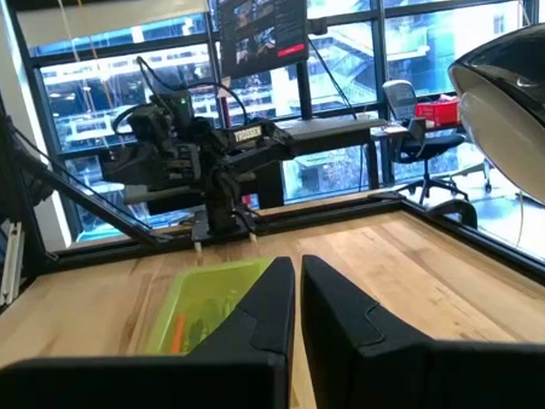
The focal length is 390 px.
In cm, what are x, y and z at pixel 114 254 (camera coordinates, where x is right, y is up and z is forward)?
(-30.2, -9.6, 73.2)

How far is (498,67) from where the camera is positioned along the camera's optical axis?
254 mm

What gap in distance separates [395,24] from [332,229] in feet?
10.85

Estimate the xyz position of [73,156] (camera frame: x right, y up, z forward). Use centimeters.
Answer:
(-166.4, 39.8, 318.6)

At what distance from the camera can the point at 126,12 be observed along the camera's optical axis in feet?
9.81

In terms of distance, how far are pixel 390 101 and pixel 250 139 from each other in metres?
3.00

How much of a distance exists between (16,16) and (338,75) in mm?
2633

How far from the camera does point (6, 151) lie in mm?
614

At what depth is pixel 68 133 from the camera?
3.15 metres

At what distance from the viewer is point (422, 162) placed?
3.54 meters

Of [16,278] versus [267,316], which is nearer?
[267,316]

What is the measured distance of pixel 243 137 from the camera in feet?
2.65

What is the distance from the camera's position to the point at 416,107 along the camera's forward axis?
3482 mm

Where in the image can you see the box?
(207, 303)

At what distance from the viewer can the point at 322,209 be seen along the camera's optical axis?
0.84m

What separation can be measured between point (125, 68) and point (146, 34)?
321 mm

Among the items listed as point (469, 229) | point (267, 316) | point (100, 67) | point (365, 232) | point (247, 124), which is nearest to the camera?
point (267, 316)

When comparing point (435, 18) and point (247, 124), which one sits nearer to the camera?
point (247, 124)
